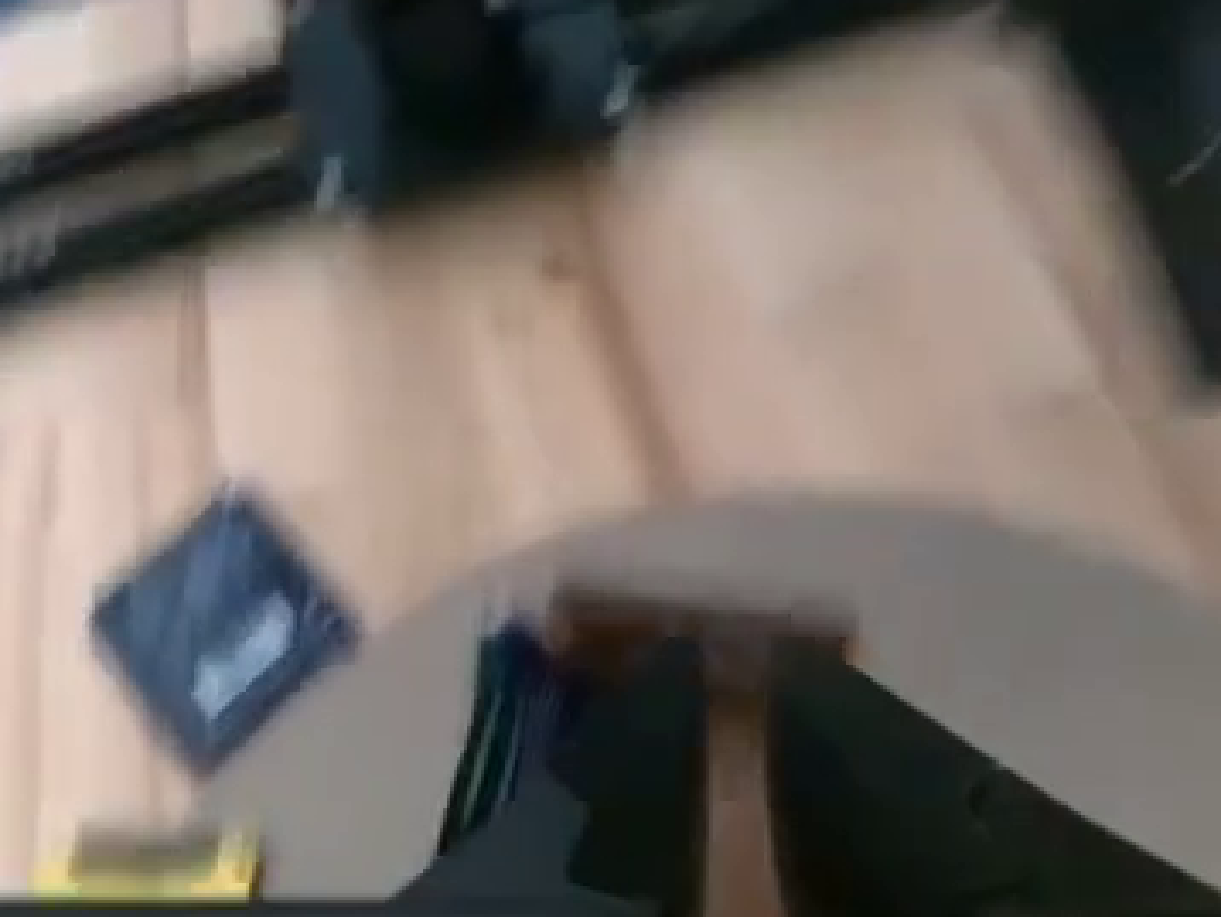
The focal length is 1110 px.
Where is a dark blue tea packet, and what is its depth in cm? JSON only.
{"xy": [223, 625], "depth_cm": 33.0}
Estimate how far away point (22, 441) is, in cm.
38.0
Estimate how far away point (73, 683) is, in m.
0.333
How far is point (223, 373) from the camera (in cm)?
37.9
